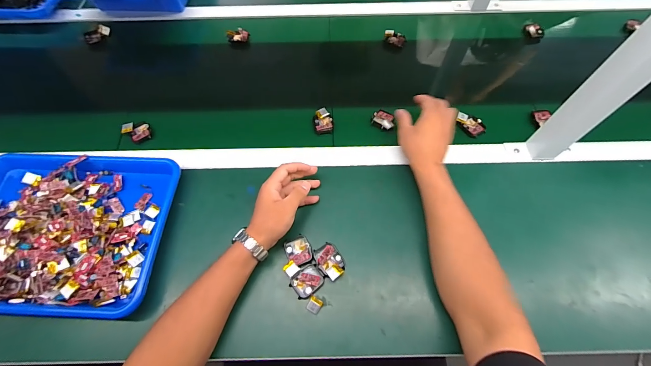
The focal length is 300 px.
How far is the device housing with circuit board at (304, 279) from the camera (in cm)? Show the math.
Opposite edges: (295, 291), (319, 269)
True size ≈ 4.8 cm
Apparent size = √((319 − 295)² + (291 − 269)²) = 33 px
Distance = focal length × true size / apparent size = 300 × 4.8 / 33 = 43.6 cm
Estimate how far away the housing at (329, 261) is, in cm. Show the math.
Opposite edges: (319, 248), (340, 275)
True size ≈ 5.4 cm
Apparent size = √((340 − 319)² + (275 − 248)²) = 34 px
Distance = focal length × true size / apparent size = 300 × 5.4 / 34 = 47.6 cm
